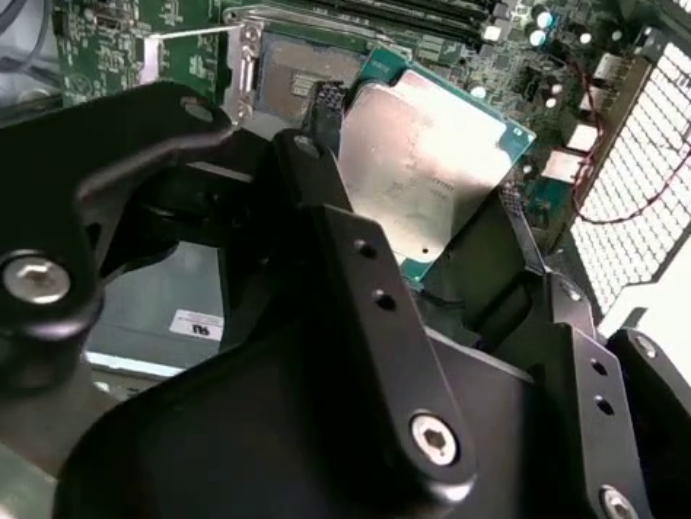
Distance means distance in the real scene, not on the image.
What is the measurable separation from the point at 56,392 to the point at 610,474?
7.2cm

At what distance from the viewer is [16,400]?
6.4 centimetres

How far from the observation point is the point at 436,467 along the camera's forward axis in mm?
64

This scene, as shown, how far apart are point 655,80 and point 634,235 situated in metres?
0.079

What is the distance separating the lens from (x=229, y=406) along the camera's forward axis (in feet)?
0.220

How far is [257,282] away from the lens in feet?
0.358

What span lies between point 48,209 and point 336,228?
0.040 meters

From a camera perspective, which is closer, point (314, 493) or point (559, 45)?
point (314, 493)

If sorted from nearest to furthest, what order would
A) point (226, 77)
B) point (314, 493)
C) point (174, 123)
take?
point (314, 493) < point (174, 123) < point (226, 77)

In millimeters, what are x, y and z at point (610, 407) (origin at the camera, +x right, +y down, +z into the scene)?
(43, 24, 93)

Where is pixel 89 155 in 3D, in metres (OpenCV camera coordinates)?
(-0.037, -0.015, 0.086)

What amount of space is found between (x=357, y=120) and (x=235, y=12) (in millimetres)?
203

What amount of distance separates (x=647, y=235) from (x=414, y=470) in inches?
8.55

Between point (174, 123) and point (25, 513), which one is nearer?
point (25, 513)

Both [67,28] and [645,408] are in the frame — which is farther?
[67,28]

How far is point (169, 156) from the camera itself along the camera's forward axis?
0.098 metres

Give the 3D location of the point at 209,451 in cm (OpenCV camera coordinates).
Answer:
(-1.4, 2.0, 6.1)

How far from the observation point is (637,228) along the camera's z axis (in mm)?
253

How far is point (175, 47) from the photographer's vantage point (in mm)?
324

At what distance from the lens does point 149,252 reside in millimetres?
104

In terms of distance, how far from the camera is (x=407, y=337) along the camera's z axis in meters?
0.080

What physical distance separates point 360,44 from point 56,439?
287mm

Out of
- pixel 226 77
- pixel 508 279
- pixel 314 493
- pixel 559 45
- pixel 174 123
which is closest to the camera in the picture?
pixel 314 493
